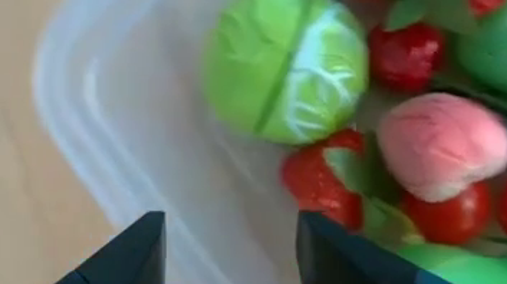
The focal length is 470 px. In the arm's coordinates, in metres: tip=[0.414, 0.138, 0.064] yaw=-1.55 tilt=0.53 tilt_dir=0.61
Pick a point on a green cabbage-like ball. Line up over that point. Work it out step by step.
Green cabbage-like ball: at (283, 62)
Where the gripper would land: (272, 214)
Offset right in the picture ≈ 0.009 m
Offset up in the picture ≈ 0.045 m
Picture right, in the arm's axes = (cos(yaw), sin(yaw)) = (cos(-1.55), sin(-1.55)) = (0.021, -1.000)
Picture up, in the arm's axes = (-sin(yaw), cos(yaw)) = (1.000, 0.021)
Move = offset right * picture right + offset up * picture up = 0.009 * (0.021, -1.000) + 0.045 * (1.000, 0.021) = (0.045, -0.008) m
New position = tip + move = (0.414, 0.138) + (0.045, -0.008) = (0.459, 0.130) m
Distance to move = sqrt(0.045^2 + (-0.008)^2) = 0.046 m
Lined up to begin with (within 0.02 m)? 0.046 >= 0.02, so no
